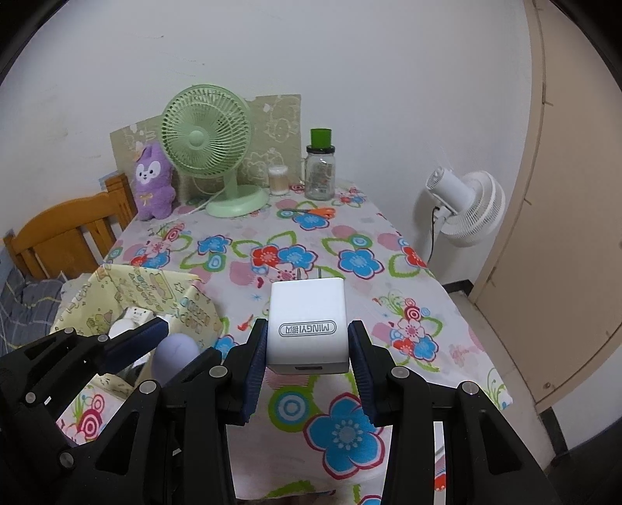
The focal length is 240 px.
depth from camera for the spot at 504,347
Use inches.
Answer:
39
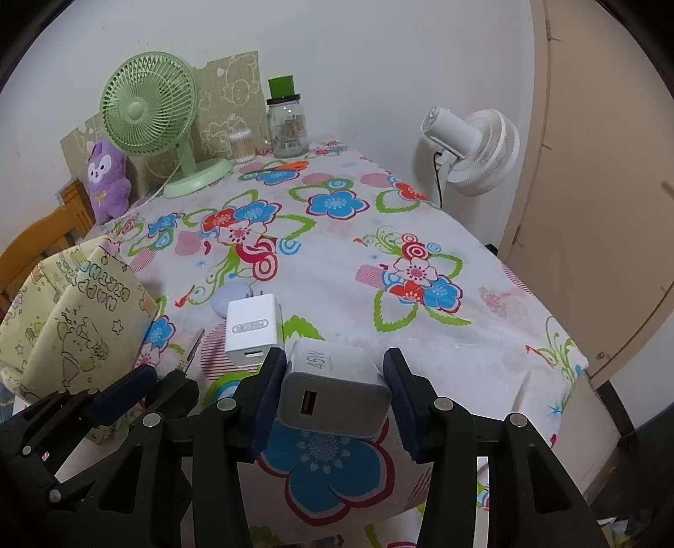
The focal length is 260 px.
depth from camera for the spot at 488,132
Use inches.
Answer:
20
